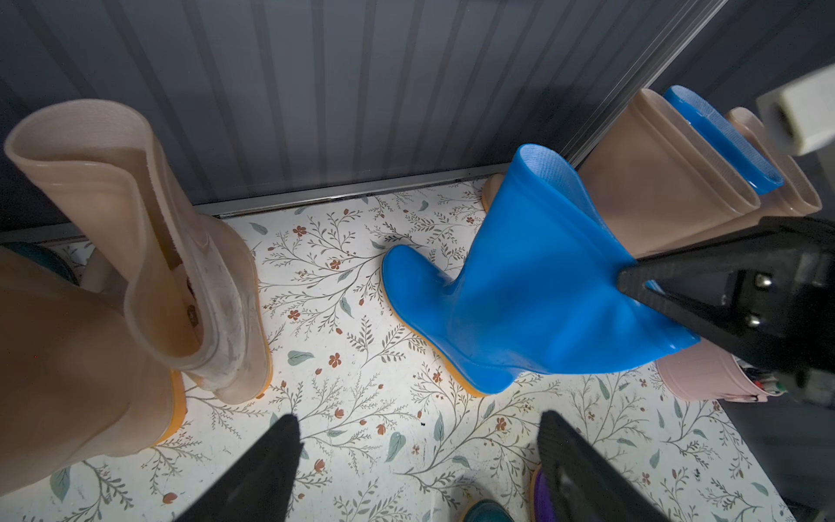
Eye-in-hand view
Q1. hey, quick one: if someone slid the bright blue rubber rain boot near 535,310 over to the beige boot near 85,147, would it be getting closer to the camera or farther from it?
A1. closer

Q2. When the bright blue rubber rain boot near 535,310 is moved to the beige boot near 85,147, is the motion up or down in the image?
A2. up

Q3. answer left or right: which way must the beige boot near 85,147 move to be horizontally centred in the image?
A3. right

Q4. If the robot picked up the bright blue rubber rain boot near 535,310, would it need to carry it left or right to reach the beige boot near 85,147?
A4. left

